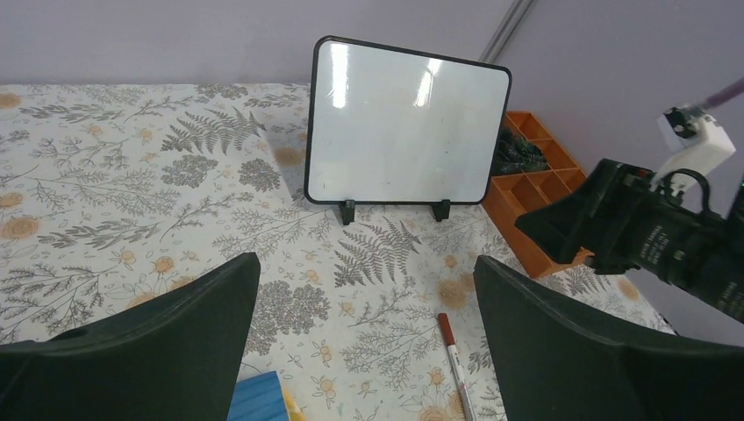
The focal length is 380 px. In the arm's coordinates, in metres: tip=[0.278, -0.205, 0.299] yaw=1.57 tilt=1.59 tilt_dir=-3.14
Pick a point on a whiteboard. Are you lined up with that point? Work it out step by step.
Whiteboard: pixel (406, 105)
Going straight down, the gripper lands: below the picture
Offset right in the picture ≈ 0.098 m
Offset up in the picture ≈ 0.361 m
Picture right, in the arm's axes = (cos(yaw), sin(yaw)) = (cos(1.57), sin(1.57)) = (0.001, 1.000)
Picture up, in the arm's axes = (-sin(yaw), cos(yaw)) = (-1.000, 0.001)
Move = offset right × picture right + offset up × picture up = 0.098 × (0.001, 1.000) + 0.361 × (-1.000, 0.001) = (-0.361, 0.098) m
Goal = tip + move = (0.278, -0.205) + (-0.361, 0.098) = (-0.083, -0.107) m
Distance to move = √((-0.361)² + 0.098²) = 0.374 m
Lined up (within 0.02 m)? 0.374 ≥ 0.02, so no
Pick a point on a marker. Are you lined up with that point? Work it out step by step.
Marker: pixel (442, 319)
Going straight down, the gripper lands: below the picture
Offset right in the picture ≈ 0.192 m
Offset up in the picture ≈ 0.130 m
Picture right, in the arm's axes = (cos(yaw), sin(yaw)) = (cos(1.57), sin(1.57)) = (0.001, 1.000)
Picture up, in the arm's axes = (-sin(yaw), cos(yaw)) = (-1.000, 0.001)
Move = offset right × picture right + offset up × picture up = 0.192 × (0.001, 1.000) + 0.130 × (-1.000, 0.001) = (-0.130, 0.192) m
Goal = tip + move = (0.278, -0.205) + (-0.130, 0.192) = (0.148, -0.013) m
Distance to move = √((-0.130)² + 0.192²) = 0.232 m
Lined up (within 0.02 m)? 0.232 ≥ 0.02, so no
